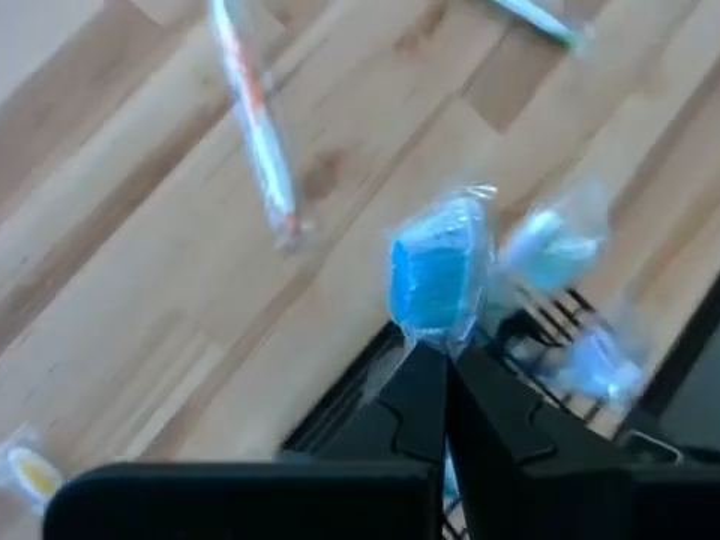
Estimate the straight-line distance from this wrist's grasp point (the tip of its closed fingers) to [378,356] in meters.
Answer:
0.18

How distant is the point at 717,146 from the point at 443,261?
0.34 m

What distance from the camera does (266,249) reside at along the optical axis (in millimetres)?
283

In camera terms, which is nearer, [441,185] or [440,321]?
[440,321]

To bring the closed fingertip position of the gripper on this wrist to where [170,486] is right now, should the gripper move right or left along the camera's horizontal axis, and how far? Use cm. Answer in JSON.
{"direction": "left", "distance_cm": 3.2}

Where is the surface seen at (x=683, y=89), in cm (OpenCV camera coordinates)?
(23.1, -12.9, 33.0)

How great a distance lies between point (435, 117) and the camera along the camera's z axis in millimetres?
302

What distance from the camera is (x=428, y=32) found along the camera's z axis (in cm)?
30.4

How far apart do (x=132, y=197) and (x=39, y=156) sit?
0.05m

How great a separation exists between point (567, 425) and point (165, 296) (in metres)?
0.25

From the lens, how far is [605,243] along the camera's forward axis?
0.32 m

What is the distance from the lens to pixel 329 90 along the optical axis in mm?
293

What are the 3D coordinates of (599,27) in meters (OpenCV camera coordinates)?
(0.165, -0.167, 0.322)

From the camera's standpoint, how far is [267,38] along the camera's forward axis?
0.949 ft

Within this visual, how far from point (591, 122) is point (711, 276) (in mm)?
141

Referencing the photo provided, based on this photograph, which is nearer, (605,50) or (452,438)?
(452,438)

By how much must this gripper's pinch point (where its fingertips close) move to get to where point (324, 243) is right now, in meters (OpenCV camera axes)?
(-0.038, -0.035, 0.180)

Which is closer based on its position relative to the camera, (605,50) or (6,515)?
(6,515)

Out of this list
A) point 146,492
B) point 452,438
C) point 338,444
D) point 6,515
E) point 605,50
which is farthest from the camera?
point 605,50

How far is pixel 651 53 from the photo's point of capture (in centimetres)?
32.7

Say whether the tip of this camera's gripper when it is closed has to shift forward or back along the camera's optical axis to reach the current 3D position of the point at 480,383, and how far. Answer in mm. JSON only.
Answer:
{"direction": "back", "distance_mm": 31}

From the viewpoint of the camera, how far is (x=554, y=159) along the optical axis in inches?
12.30

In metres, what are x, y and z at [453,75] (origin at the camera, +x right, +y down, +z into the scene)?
(0.060, -0.123, 0.305)

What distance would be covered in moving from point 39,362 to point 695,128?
439mm

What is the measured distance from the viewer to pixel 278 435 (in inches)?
10.99

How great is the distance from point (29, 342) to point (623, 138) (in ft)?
1.25

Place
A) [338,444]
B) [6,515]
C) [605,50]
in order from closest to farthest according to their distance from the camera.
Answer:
[338,444]
[6,515]
[605,50]
